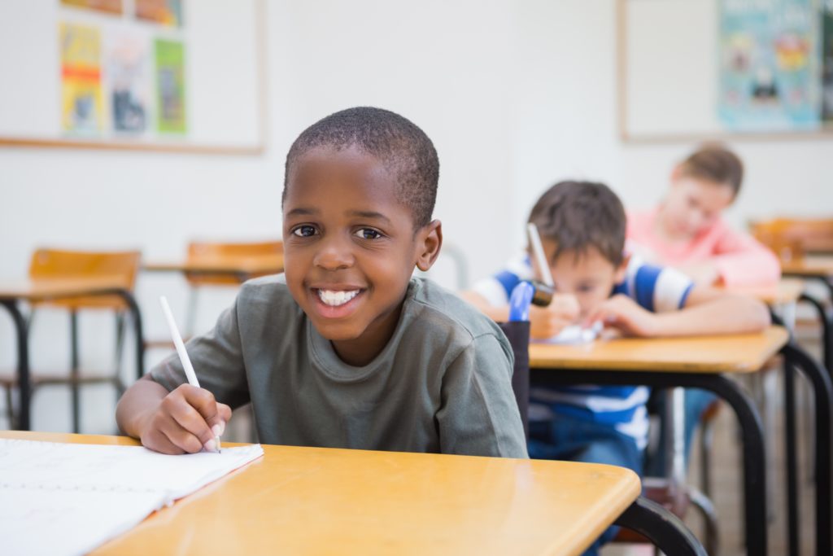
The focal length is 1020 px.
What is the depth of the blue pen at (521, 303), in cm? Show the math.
Edge pixels: (525, 280), (517, 322)
Physical span across the view ≈ 5.3 cm
Span in the image = sqrt((525 - 517)^2 + (322 - 280)^2) = 43 px
Depth = focal length * physical span / span in the image = 1020 * 5.3 / 43 = 125.7 cm
